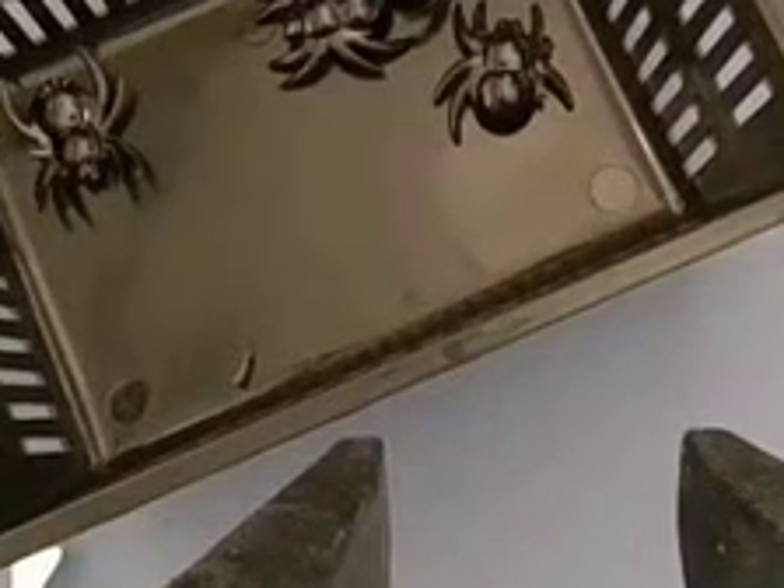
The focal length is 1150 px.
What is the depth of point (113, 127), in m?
0.23
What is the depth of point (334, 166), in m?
0.23
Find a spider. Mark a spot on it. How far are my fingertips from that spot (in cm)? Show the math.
Where the fingertips would meet: pixel (528, 505), depth ~ 10.9 cm
Spider: pixel (498, 85), depth ~ 22.8 cm
Forward = object depth - fingertip depth = 22.8 - 10.9 = 11.9 cm
Right of the fingertips ~ 0.6 cm
Down from the fingertips ~ -6.3 cm
Straight-line distance = sqrt(forward**2 + right**2 + down**2) = sqrt(11.9**2 + 0.6**2 + (-6.3)**2) = 13.5 cm
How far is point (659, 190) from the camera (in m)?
0.22
